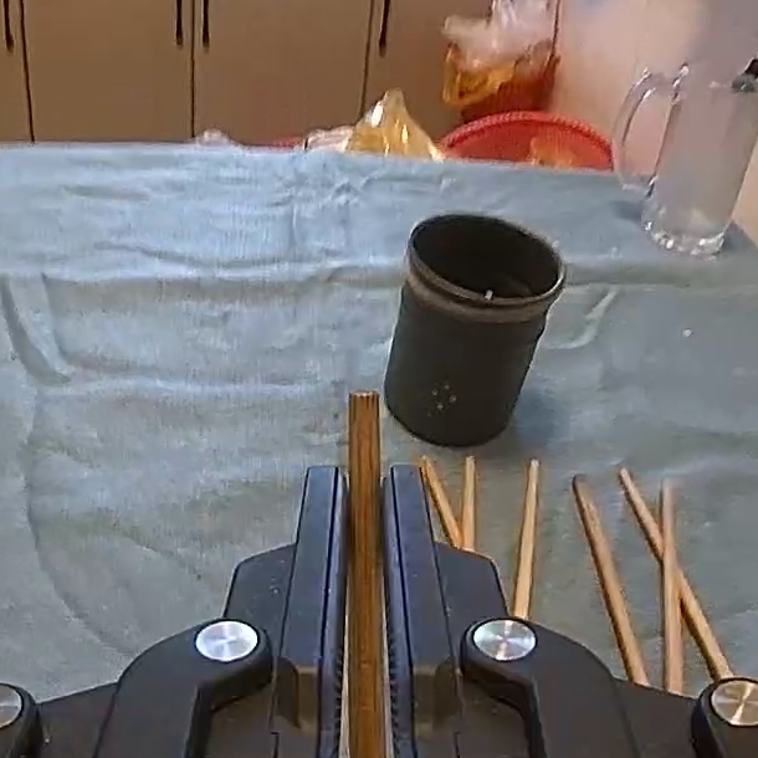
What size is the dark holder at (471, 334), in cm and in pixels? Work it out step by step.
Real size ≈ 12.8 cm
Edge pixels: (454, 449), (493, 216)
Apparent size = sqrt((493 - 454)^2 + (449 - 216)^2) = 236 px
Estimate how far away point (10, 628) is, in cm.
28.0
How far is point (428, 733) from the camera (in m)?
0.064
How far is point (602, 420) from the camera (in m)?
0.437
